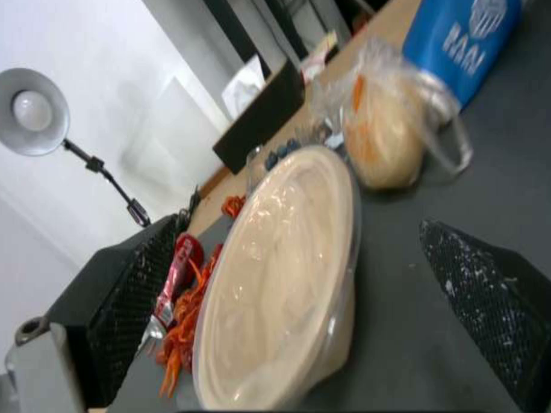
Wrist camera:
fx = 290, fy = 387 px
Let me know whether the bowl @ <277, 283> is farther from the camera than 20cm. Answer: Yes
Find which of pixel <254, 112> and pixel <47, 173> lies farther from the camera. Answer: pixel <47, 173>
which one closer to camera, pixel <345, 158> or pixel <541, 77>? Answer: pixel <541, 77>
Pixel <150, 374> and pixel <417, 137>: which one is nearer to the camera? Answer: pixel <417, 137>
